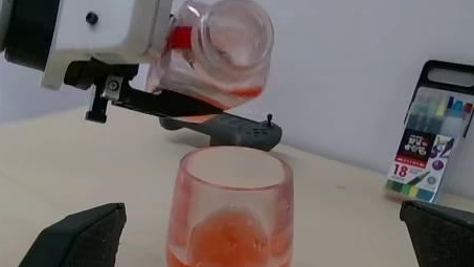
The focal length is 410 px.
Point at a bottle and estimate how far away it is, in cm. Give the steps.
Pixel: (215, 61)
Edge pixels: (167, 38), (269, 62)
Span in the image = sqrt((269 - 167)^2 + (62 - 38)^2) = 105 px
True span ≈ 5.5 cm
Depth = focal length * true span / span in the image = 410 * 5.5 / 105 = 21.5 cm
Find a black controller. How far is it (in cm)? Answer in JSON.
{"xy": [226, 129], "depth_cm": 64.4}
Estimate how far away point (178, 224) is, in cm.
22.0
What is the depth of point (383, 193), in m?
0.59
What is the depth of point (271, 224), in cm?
21.4
